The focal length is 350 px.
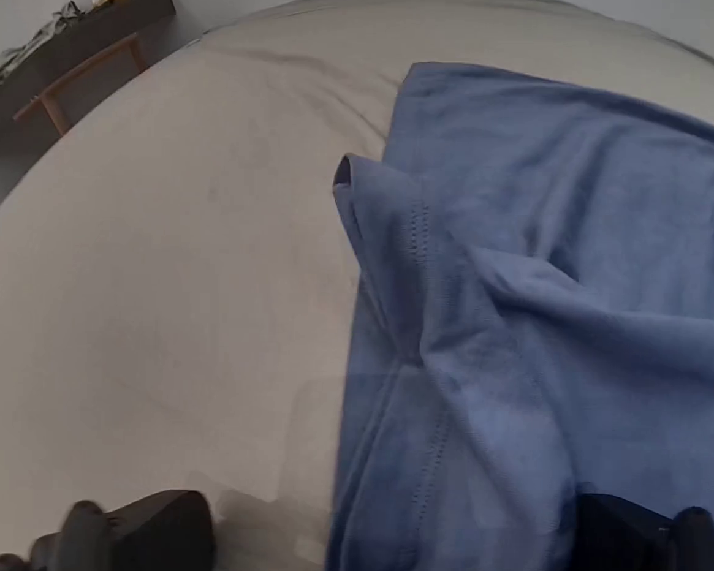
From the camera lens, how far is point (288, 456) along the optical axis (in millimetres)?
99

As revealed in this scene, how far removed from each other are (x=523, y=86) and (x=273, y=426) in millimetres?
307

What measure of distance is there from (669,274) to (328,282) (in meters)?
0.151

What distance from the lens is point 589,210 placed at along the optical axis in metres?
0.143

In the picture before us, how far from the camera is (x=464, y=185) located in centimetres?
16.1

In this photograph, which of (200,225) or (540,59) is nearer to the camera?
(200,225)

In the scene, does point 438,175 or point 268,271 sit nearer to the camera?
point 268,271

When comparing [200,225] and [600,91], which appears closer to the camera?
[200,225]

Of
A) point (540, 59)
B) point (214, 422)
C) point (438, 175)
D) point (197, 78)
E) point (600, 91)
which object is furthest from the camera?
point (197, 78)

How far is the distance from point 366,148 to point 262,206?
0.226 ft

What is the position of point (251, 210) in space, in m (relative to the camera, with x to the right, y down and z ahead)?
(-0.055, -0.040, 0.178)

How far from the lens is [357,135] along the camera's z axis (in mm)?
209

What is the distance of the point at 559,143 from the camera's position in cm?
18.4

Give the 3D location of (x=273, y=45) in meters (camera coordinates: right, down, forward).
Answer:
(-0.132, -0.371, 0.450)

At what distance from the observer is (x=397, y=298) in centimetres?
14.2

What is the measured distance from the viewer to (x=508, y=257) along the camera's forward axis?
159 mm

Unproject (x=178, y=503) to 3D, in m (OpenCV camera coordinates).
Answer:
(-0.065, 0.073, 0.095)

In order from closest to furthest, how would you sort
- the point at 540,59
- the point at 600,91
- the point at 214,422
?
the point at 214,422, the point at 600,91, the point at 540,59

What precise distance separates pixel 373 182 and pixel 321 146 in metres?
0.086

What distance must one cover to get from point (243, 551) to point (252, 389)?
5.5 centimetres

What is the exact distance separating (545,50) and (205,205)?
41.7 cm

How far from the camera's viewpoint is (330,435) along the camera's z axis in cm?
10.1

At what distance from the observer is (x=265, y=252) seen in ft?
0.511
